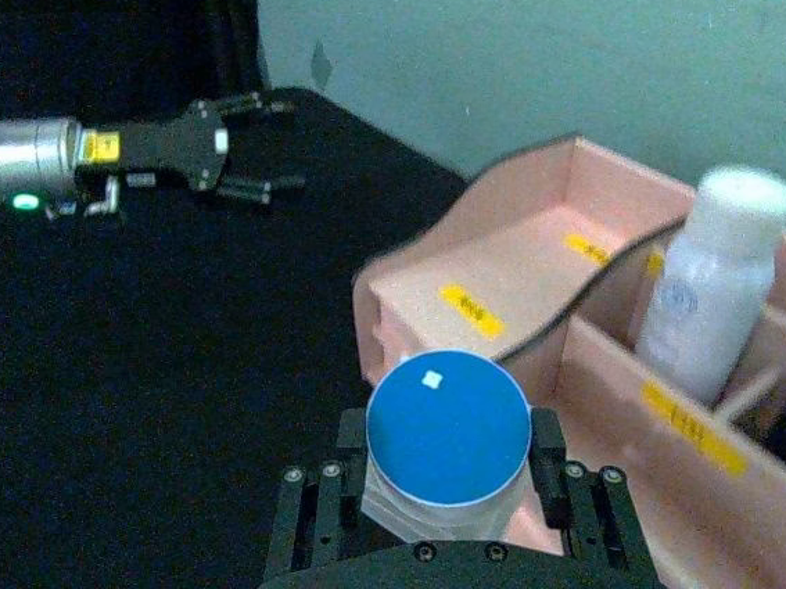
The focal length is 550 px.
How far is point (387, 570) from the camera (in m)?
0.099
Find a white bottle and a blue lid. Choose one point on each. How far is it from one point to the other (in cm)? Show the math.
White bottle: at (711, 290), depth: about 22.5 cm
Blue lid: at (447, 416), depth: about 15.3 cm
Gap in the image plane: about 11.7 cm
Depth gap = 22.5 - 15.3 = 7.2 cm
Straight-line distance = sqrt(gap in the image plane^2 + depth gap^2) = sqrt(11.7^2 + 7.2^2) = 13.7 cm
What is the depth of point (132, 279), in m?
0.482
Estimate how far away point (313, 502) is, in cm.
13.2
